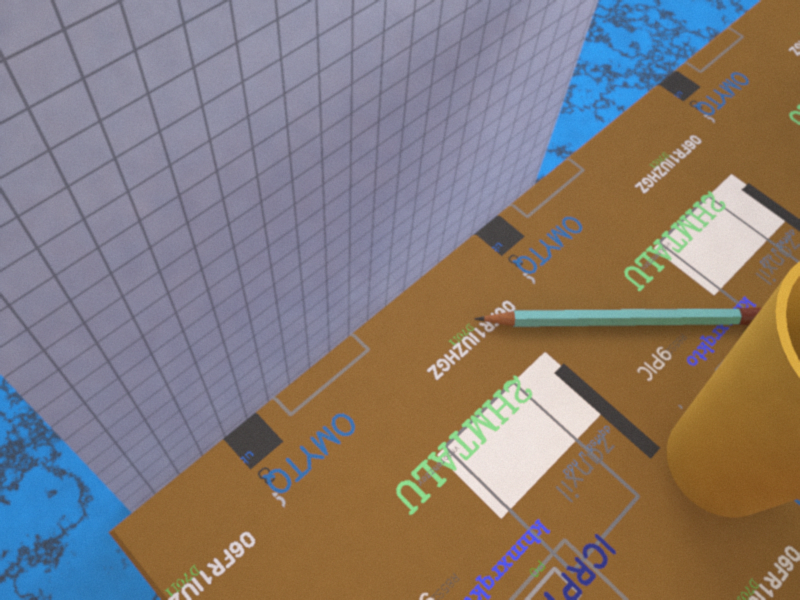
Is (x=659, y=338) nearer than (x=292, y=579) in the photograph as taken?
No

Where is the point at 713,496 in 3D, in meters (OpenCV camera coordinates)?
(0.120, 0.075, 0.295)

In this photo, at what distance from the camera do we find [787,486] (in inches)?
10.12

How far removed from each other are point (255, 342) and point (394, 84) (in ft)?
1.25

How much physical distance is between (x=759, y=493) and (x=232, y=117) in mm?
524

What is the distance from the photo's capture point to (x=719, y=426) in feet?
0.87

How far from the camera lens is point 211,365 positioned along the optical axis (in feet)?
3.11

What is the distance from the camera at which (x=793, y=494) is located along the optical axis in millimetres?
264

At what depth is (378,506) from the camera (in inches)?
11.88

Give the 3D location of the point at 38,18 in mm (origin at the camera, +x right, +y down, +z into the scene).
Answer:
(-219, -171, 465)

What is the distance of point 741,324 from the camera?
0.35 meters

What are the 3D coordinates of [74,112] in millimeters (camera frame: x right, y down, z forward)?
(-226, -130, 533)

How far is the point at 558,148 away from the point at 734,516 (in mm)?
1226

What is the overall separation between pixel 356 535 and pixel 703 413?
0.14m

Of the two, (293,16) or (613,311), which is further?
(293,16)

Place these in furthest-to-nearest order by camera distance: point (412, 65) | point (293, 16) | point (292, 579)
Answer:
point (412, 65) > point (293, 16) > point (292, 579)

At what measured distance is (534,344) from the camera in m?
0.34

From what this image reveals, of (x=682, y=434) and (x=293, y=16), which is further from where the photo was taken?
(x=293, y=16)

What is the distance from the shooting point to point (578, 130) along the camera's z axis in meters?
1.49

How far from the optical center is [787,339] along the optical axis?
219 millimetres

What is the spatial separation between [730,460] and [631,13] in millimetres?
1602

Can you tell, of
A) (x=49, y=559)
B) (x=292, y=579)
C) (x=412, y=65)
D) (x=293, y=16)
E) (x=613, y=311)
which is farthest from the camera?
(x=49, y=559)

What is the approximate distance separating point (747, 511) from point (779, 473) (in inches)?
2.06
